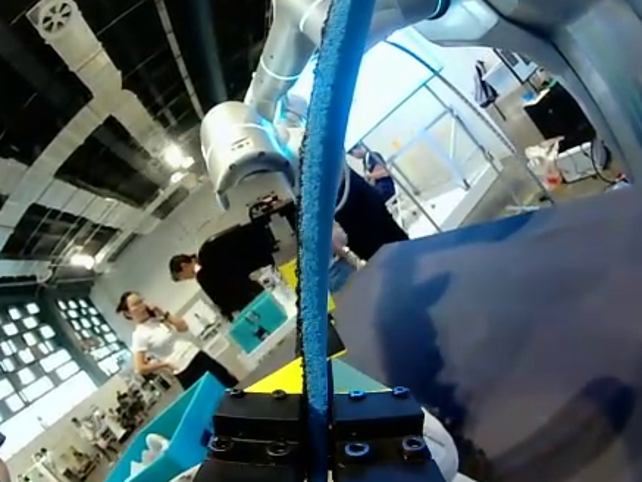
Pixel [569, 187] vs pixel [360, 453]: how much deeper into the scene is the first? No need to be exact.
Something like 158 centimeters.

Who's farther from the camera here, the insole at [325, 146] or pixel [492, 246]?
Looks like pixel [492, 246].

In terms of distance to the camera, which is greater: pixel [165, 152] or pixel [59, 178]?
pixel [165, 152]

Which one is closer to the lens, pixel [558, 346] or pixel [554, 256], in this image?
Pixel [558, 346] is in front.

